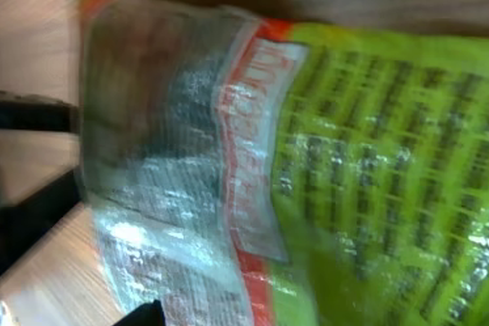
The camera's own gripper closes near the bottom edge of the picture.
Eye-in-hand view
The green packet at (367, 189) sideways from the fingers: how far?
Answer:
right: 1.5 centimeters
